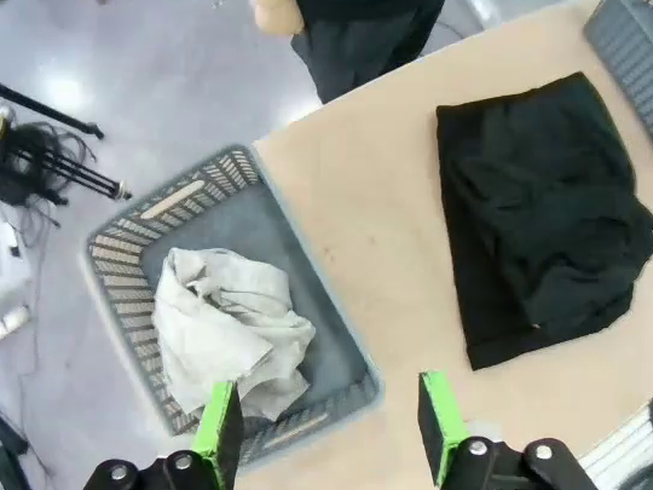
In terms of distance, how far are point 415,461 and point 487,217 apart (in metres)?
0.319

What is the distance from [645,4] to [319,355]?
2.682ft

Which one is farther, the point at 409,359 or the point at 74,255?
the point at 74,255

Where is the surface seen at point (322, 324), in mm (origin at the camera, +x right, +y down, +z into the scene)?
(-5, 97, 528)

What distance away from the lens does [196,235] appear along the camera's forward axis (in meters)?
0.550

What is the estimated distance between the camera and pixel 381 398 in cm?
39.7

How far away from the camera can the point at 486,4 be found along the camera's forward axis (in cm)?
138.6

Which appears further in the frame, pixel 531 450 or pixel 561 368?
pixel 561 368

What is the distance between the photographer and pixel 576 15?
1.843ft

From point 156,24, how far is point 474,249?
167.1 cm

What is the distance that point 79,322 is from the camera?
1447mm

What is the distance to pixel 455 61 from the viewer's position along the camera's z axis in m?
0.562

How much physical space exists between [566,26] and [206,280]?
647mm

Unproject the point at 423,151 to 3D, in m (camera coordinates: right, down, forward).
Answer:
(0.126, -0.121, 0.549)

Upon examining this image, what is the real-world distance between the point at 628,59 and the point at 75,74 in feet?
6.333

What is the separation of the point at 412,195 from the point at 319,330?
0.205m

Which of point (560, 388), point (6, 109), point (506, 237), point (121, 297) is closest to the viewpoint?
point (506, 237)

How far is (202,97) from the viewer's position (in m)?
1.517

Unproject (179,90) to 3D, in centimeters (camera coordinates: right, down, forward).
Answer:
(-55.5, -58.9, 152.7)

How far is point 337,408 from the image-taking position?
445mm

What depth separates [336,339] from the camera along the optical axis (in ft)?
1.718

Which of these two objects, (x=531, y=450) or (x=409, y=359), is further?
(x=409, y=359)

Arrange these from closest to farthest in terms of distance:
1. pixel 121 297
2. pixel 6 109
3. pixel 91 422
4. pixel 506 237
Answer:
pixel 506 237 < pixel 121 297 < pixel 91 422 < pixel 6 109
